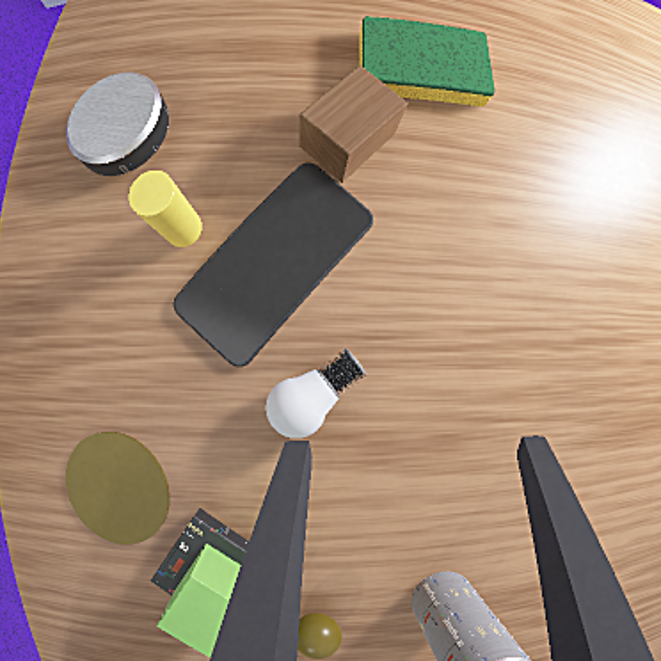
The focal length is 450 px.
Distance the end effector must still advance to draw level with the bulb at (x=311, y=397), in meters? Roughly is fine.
Roughly 0.12m.

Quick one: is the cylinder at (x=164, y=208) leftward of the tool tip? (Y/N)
Y.

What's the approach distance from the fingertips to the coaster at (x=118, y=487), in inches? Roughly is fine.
3in.

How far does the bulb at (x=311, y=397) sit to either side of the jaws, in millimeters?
57mm left to line up with the bulb at (x=311, y=397).

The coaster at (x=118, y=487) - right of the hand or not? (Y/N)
N.

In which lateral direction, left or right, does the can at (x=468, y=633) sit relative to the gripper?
Right, that's it.

